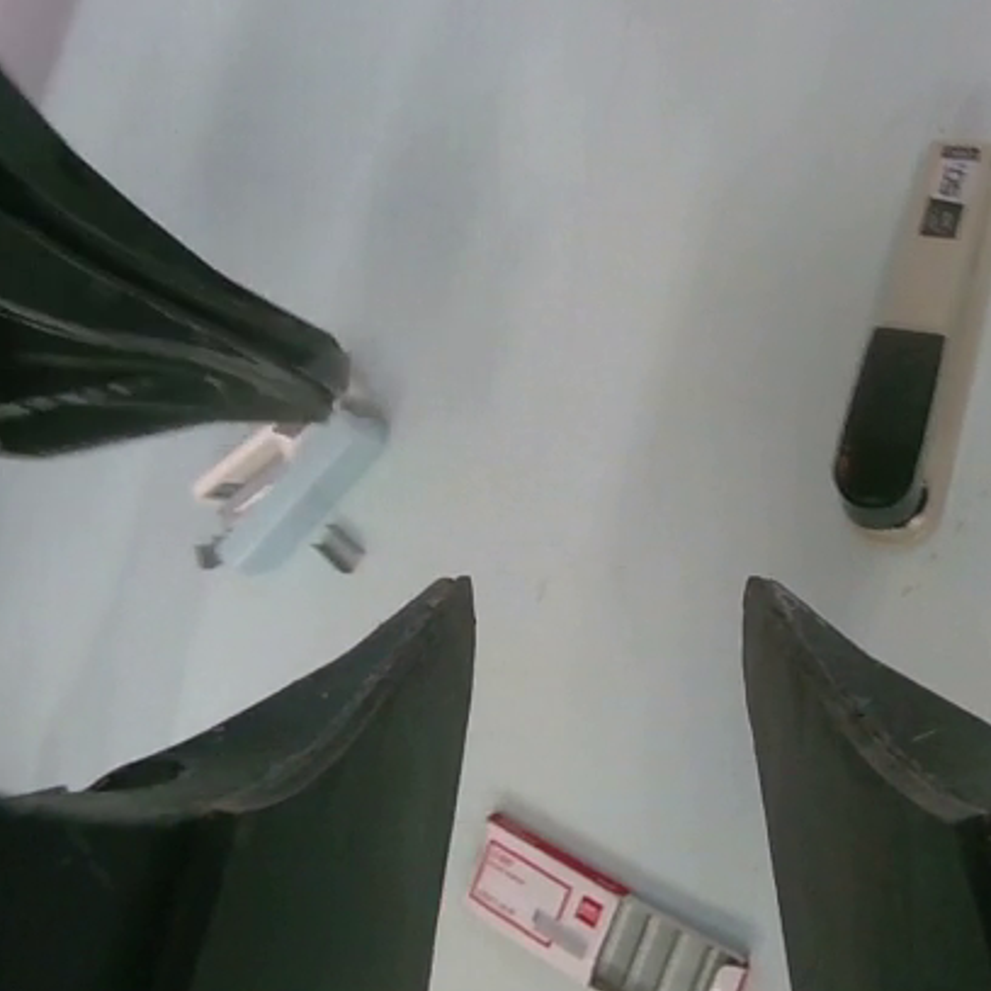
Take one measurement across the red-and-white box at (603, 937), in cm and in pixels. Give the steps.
Physical span ≈ 4.1 cm
Edge pixels: (578, 979), (631, 892)
Span in the image = sqrt((631 - 578)^2 + (979 - 892)^2) = 102 px
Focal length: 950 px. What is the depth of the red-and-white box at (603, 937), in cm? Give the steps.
Depth = focal length * physical span / span in the image = 950 * 4.1 / 102 = 38.2 cm
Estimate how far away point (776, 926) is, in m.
0.357
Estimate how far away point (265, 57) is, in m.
0.542
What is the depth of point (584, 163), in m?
0.440
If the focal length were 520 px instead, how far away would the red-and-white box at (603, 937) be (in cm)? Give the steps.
Depth = focal length * physical span / span in the image = 520 * 4.1 / 102 = 20.9 cm
